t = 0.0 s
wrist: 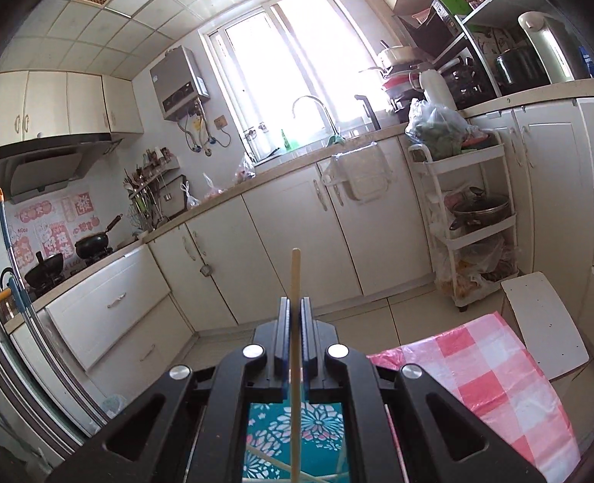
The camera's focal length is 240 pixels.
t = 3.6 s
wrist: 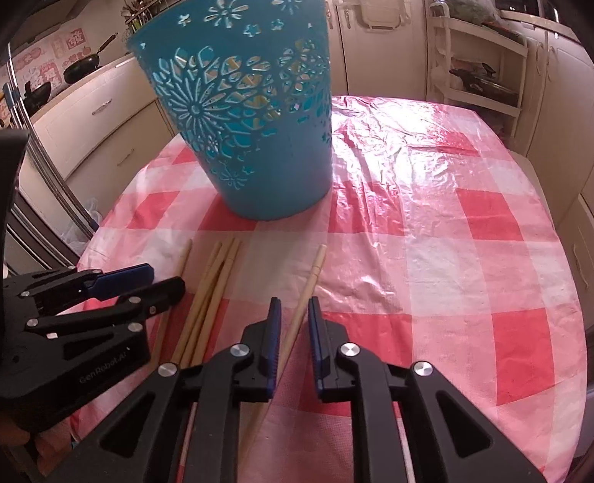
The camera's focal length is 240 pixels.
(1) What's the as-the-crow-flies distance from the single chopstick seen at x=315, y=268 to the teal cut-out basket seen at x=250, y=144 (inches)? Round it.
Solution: Around 3 inches
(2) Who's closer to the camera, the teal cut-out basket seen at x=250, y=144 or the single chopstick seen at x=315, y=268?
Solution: The teal cut-out basket
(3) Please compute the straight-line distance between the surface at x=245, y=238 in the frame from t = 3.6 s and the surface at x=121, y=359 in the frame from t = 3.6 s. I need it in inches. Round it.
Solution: Around 5 inches
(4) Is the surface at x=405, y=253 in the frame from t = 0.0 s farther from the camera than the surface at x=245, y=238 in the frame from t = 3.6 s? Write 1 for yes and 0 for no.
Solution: 1
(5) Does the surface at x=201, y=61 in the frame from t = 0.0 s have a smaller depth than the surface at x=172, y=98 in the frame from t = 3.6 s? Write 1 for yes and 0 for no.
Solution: 0
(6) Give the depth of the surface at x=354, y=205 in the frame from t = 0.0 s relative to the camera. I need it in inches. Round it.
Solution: Around 38 inches
